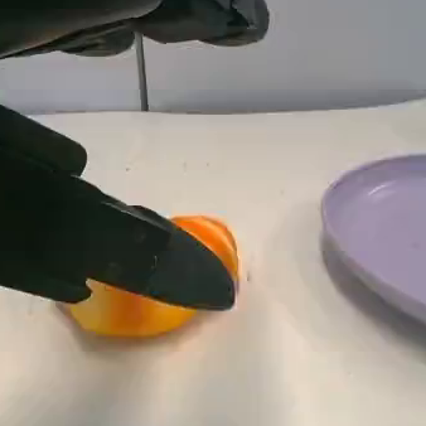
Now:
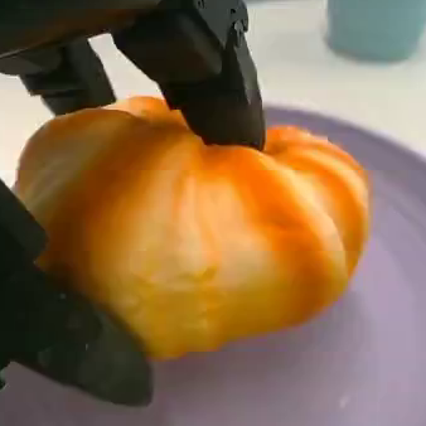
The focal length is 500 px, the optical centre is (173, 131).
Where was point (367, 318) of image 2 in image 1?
out of view
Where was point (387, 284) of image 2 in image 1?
out of view
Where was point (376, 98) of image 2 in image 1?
out of view
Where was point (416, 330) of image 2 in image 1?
out of view
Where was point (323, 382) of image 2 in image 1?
out of view
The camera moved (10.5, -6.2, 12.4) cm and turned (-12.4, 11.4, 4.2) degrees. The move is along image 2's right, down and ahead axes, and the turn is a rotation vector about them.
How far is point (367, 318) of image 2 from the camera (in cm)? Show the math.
Same point in image 1: out of view, so can't triangulate
Depth by eye ≈ 18.6 cm
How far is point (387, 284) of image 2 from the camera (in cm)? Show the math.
Same point in image 1: out of view, so can't triangulate
Depth by eye ≈ 19.6 cm
